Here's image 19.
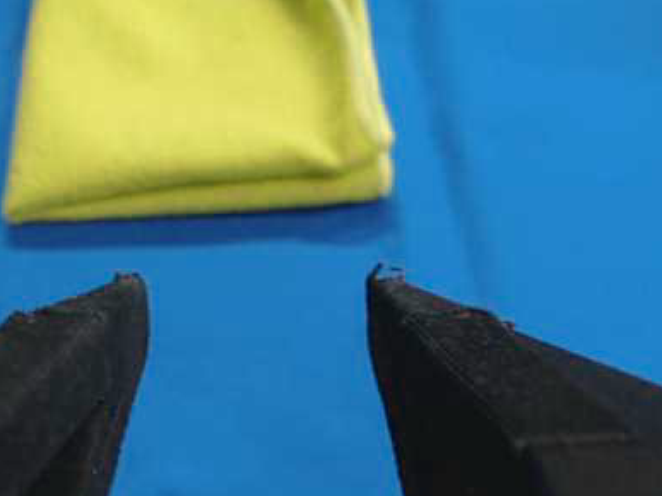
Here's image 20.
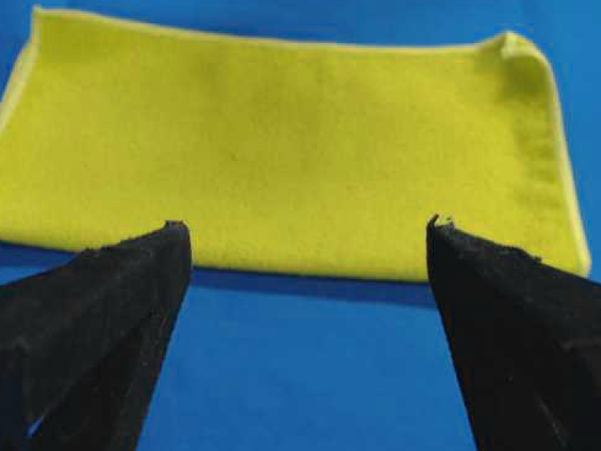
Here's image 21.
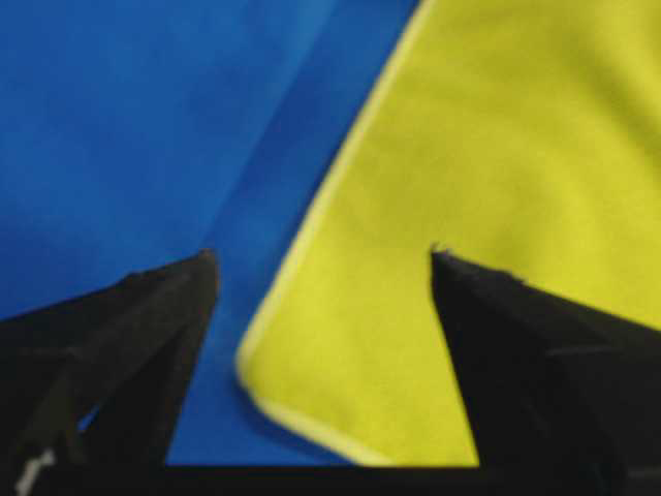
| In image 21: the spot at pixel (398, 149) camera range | 270 mm |
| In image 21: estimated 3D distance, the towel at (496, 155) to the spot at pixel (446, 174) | 23 mm |
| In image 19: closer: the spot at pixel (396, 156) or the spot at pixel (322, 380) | the spot at pixel (322, 380) |
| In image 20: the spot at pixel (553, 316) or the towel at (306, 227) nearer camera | the spot at pixel (553, 316) |
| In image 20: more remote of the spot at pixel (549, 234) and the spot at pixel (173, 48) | the spot at pixel (173, 48) |
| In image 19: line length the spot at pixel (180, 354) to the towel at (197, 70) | 127 mm |
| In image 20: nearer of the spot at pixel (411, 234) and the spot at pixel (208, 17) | the spot at pixel (411, 234) |
